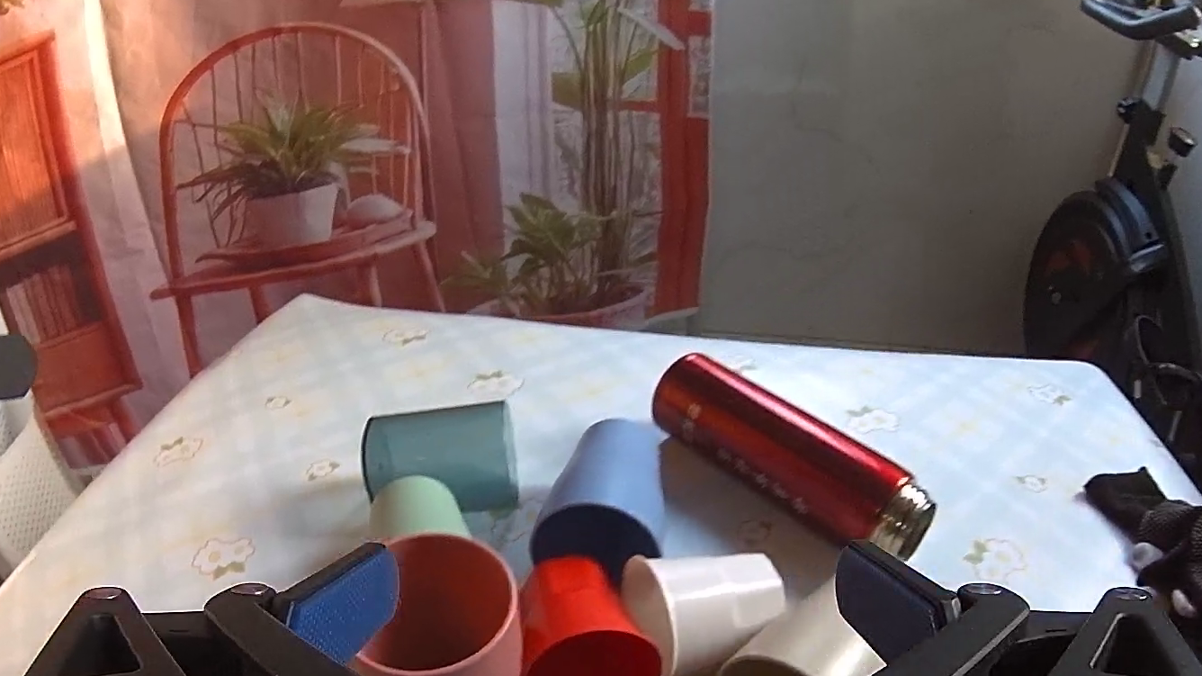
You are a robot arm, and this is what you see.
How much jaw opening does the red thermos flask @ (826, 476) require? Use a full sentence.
The true width of the red thermos flask @ (826, 476) is 5.3 cm.
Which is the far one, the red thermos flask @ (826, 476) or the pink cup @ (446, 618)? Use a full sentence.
For the red thermos flask @ (826, 476) versus the pink cup @ (446, 618), the deeper object is the red thermos flask.
